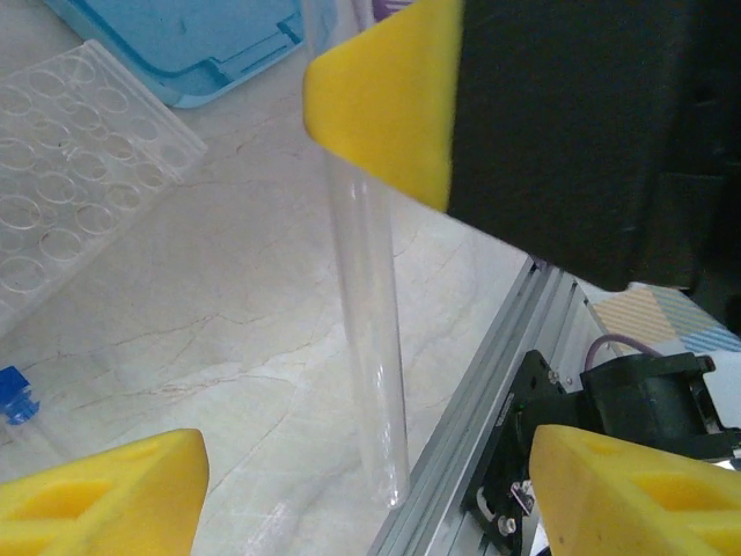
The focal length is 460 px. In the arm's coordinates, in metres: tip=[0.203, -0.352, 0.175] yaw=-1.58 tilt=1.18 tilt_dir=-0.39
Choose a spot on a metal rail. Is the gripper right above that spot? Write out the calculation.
Metal rail: at (463, 440)
Going straight down, the gripper lands at: (122, 514)
Offset right in the picture: about 0.235 m
Offset up in the picture: about 0.066 m
Picture right, in the arm's axes = (cos(yaw), sin(yaw)) = (cos(-1.58), sin(-1.58)) = (-0.009, -1.000)
Picture up, in the arm's axes = (-sin(yaw), cos(yaw)) = (1.000, -0.009)
Move = offset right * picture right + offset up * picture up = 0.235 * (-0.009, -1.000) + 0.066 * (1.000, -0.009) = (0.064, -0.236) m
New position = tip + move = (0.203, -0.352) + (0.064, -0.236) = (0.267, -0.588) m
Distance to move = sqrt(0.064^2 + (-0.236)^2) = 0.245 m
Lined up (within 0.02 m)? 0.245 >= 0.02, so no
